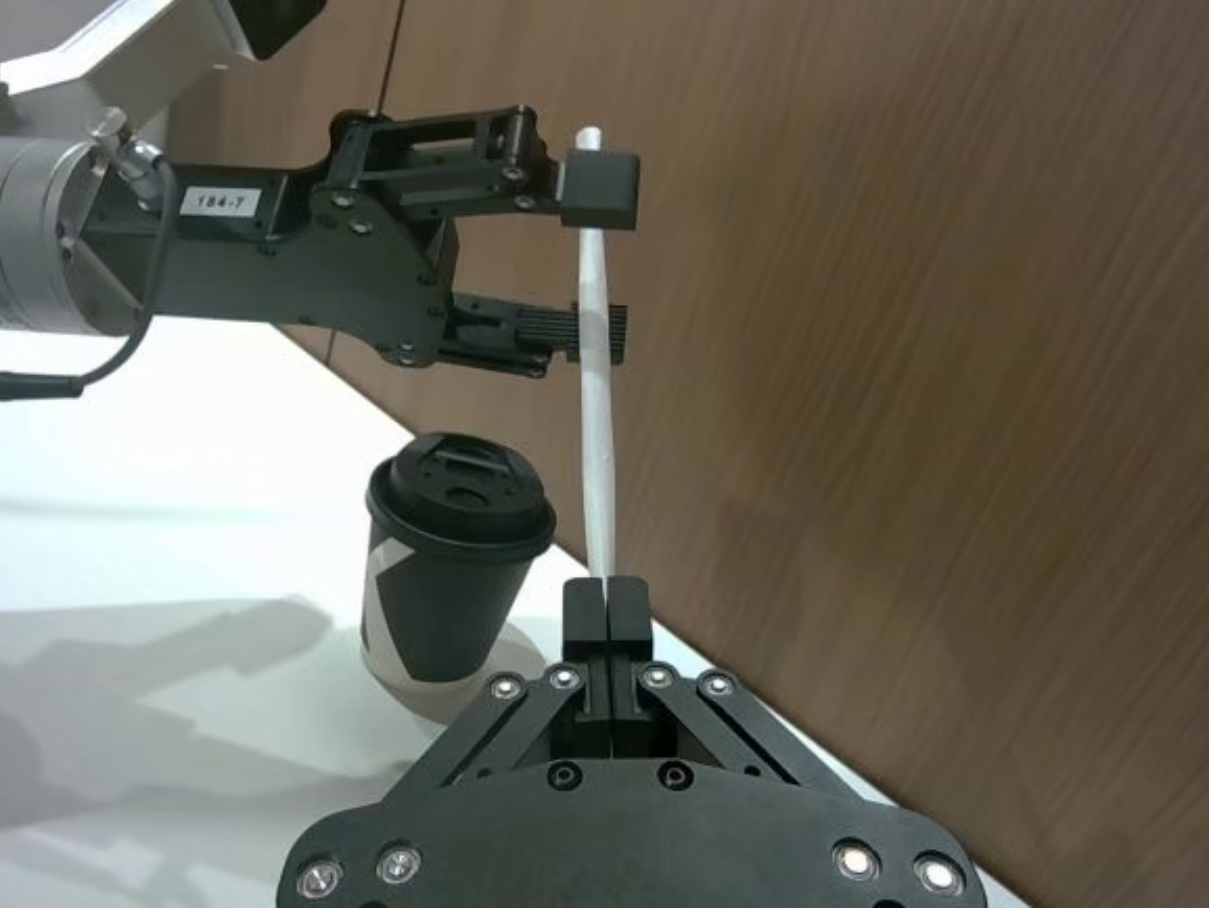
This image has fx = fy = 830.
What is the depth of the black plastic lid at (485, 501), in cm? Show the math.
Physical size ≈ 8.8 cm
Edge pixels: (370, 478), (554, 515)
Size in pixels = sqrt((554 - 370)^2 + (515 - 478)^2) = 188 px
Depth = focal length * physical size / size in pixels = 830 * 8.8 / 188 = 38.9 cm
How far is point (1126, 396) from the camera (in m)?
0.343
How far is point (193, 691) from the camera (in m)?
0.365
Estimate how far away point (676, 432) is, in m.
0.497
